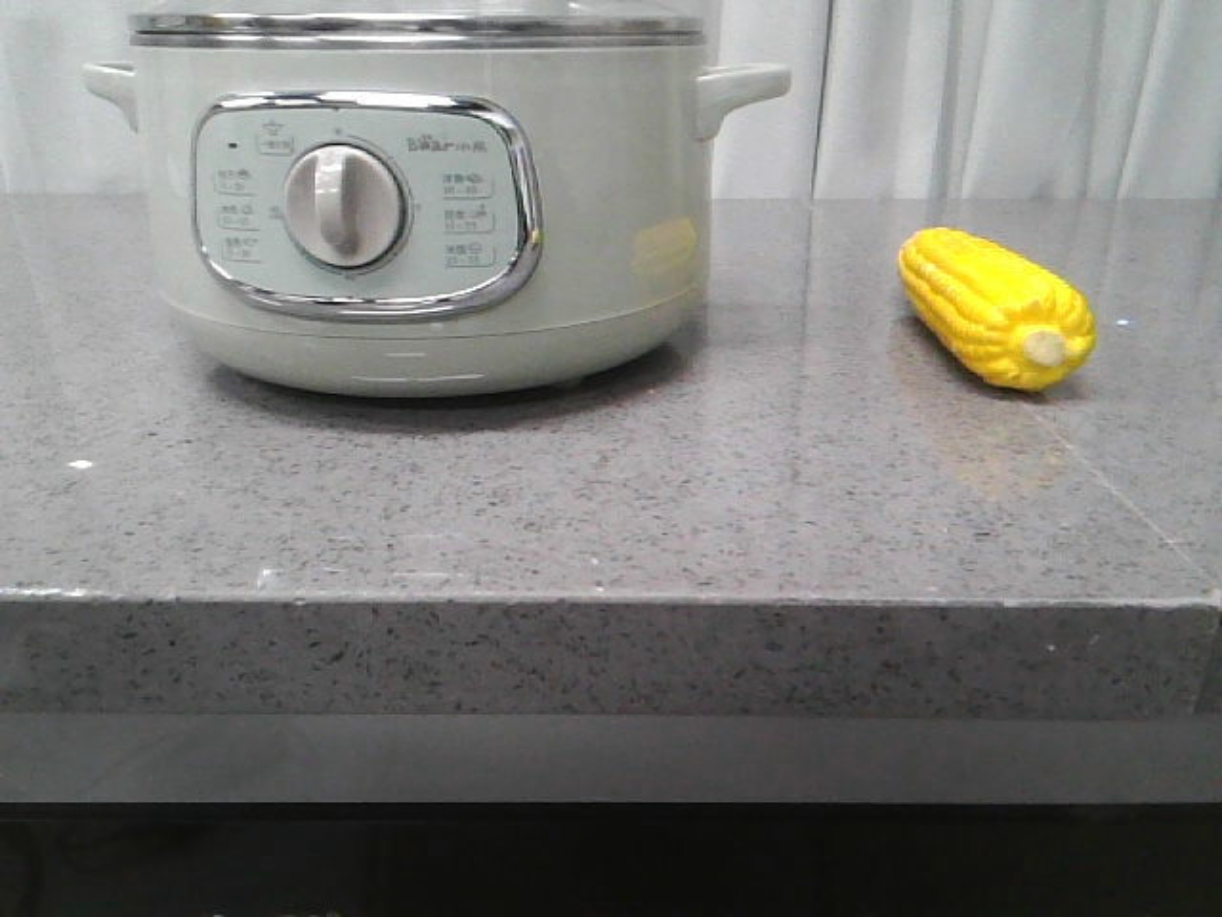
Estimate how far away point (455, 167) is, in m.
0.31
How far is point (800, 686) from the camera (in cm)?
26.2
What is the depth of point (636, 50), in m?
0.34
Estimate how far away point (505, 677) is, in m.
0.26
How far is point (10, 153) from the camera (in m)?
0.84
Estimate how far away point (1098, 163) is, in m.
0.85
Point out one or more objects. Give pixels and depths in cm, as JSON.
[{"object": "yellow corn cob", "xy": [1005, 318], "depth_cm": 36.6}, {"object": "pale green electric cooking pot", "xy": [335, 220], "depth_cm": 29.7}, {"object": "white pleated curtain", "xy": [883, 100], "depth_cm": 81.3}]
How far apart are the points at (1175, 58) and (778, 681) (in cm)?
77.9
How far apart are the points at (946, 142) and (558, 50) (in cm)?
63.2
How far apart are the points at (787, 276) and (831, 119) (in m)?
0.14
